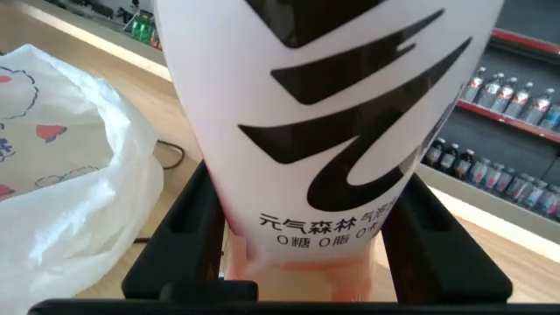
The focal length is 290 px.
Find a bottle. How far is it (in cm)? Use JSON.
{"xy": [506, 91], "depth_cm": 146.4}
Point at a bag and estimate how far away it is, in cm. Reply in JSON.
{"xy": [76, 129], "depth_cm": 37.8}
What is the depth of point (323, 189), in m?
0.068
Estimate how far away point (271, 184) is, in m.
0.068
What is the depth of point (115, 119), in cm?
26.9
